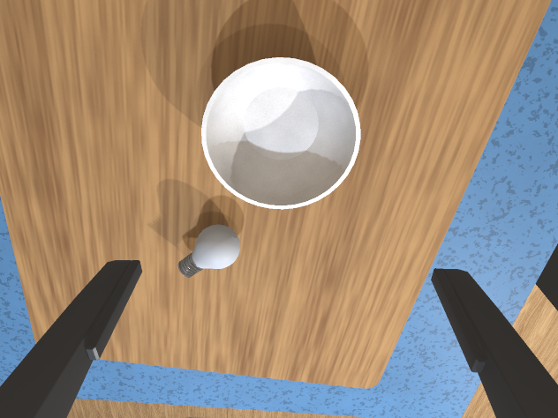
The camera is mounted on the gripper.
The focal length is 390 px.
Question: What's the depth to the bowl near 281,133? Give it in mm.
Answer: 285 mm

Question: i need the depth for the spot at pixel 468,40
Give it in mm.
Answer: 256 mm

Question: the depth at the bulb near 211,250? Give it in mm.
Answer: 303 mm

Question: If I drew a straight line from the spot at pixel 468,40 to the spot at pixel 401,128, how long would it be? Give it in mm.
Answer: 69 mm

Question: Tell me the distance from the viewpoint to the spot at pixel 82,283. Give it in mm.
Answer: 366 mm

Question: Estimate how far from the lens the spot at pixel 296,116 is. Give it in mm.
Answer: 279 mm

